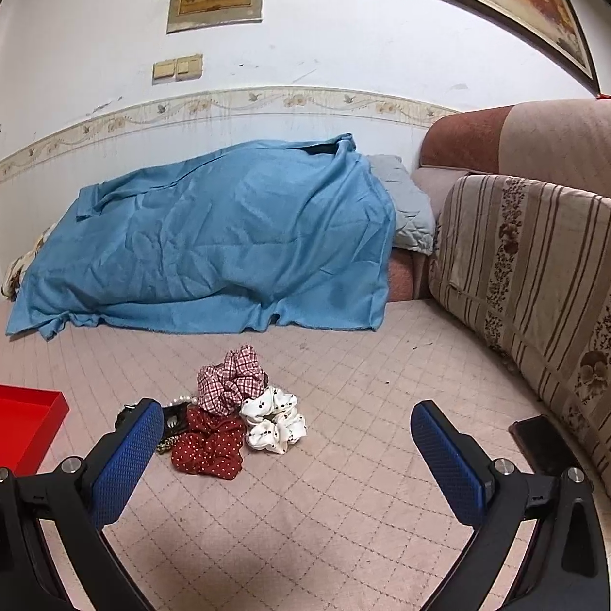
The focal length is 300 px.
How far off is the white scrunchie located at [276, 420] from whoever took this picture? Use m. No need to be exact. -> 0.35 meters
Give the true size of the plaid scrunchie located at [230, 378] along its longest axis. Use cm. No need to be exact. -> 9 centimeters
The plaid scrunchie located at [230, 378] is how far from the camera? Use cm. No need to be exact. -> 35 centimeters
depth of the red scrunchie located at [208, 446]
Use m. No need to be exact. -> 0.31 meters
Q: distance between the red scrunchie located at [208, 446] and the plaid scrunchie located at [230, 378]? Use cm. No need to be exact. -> 9 centimeters
